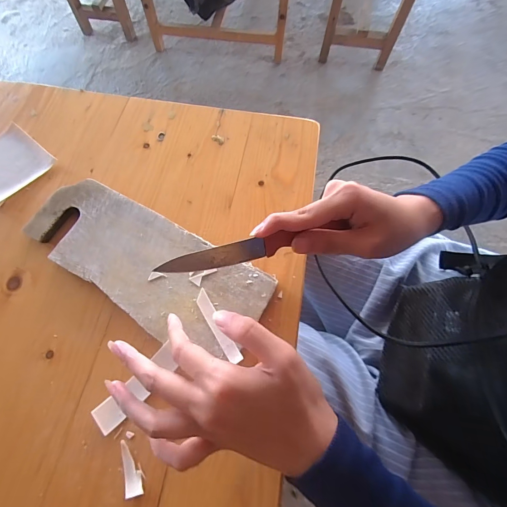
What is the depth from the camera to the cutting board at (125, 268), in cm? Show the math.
Edge pixels: (44, 202), (259, 319)
Actual span across the view ≈ 25.0 cm
Apparent span = √((259 - 44)² + (319 - 202)²) = 245 px
Focal length ≈ 310 px
Distance = focal length × actual span / apparent span = 310 × 25.0 / 245 = 31.6 cm
